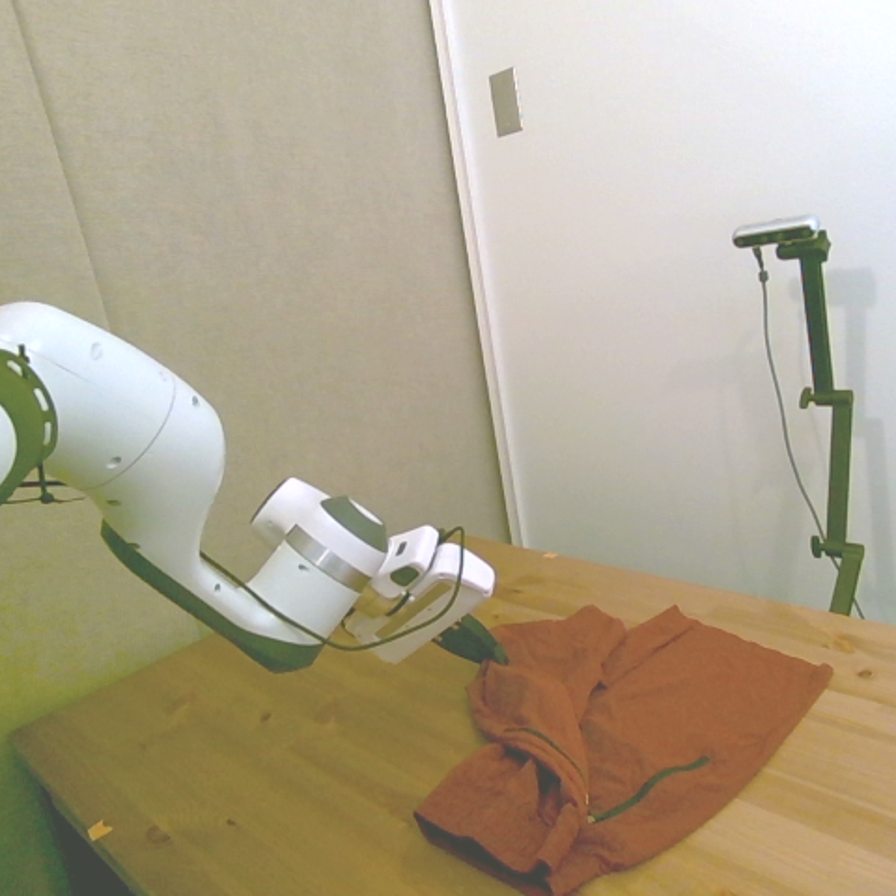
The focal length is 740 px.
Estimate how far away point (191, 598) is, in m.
0.62
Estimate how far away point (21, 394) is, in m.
0.42
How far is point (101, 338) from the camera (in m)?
0.51
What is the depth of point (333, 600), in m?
0.71
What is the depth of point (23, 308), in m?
0.48
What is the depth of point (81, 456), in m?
0.50
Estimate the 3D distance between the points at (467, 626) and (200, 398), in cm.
43.2
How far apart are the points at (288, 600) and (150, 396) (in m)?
0.25
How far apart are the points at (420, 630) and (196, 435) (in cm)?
41.1
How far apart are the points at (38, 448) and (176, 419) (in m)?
0.10
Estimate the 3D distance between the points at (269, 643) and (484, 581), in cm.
23.8
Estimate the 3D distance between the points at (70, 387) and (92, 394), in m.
0.01
